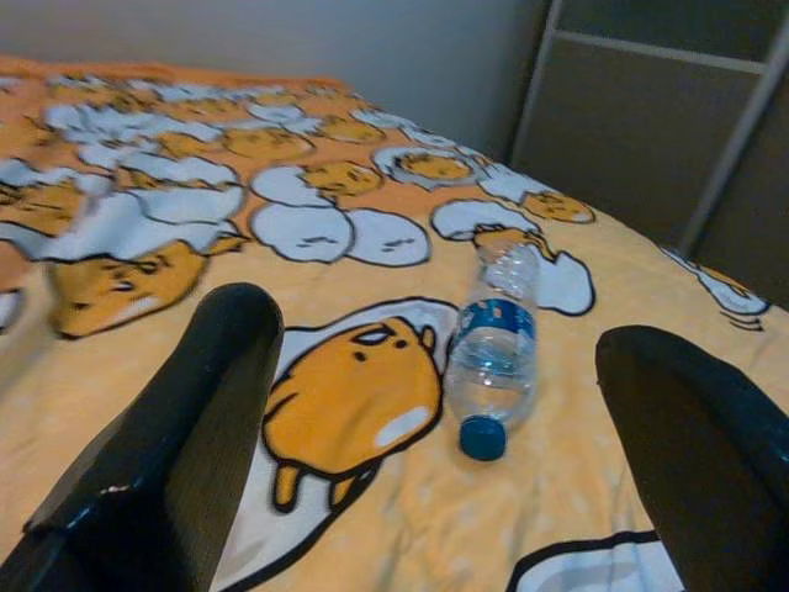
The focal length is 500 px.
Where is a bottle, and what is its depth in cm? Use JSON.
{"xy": [488, 376], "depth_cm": 33.8}
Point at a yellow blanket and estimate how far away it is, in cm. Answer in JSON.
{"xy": [160, 184], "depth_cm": 59.2}
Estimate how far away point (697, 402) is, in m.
0.073
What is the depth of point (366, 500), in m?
0.270
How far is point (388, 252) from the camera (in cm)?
51.6
